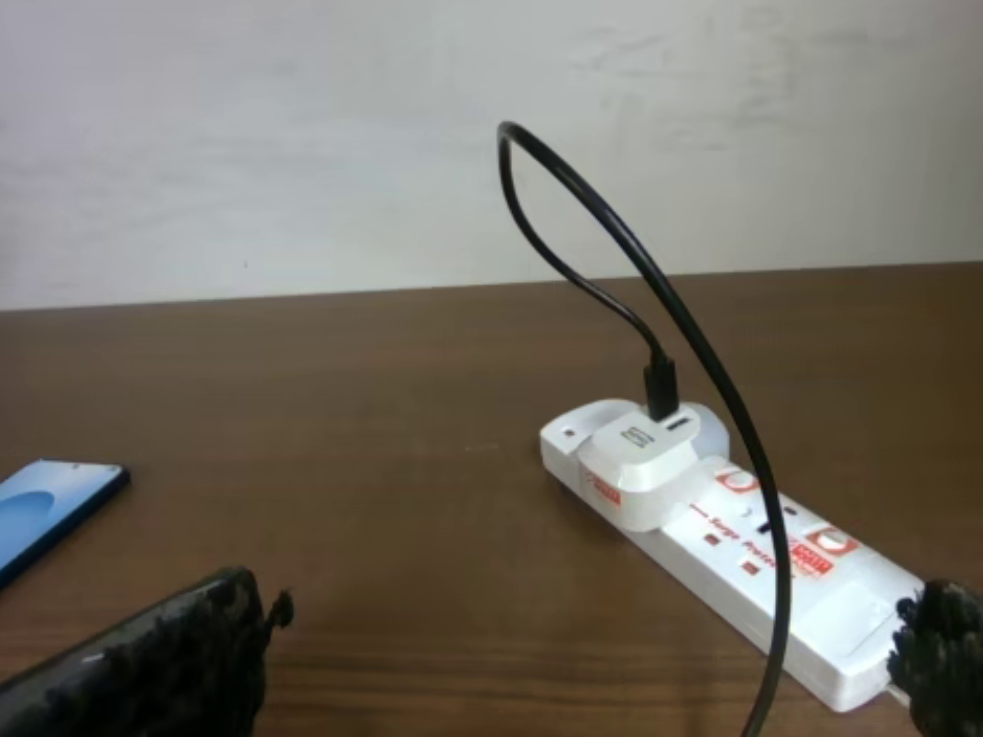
1. Robot self-check: advance 100 mm in gripper direction; still short of the phone?
Yes
2. For alignment with the phone, what lateral step should the arm take?
Close to 317 mm left.
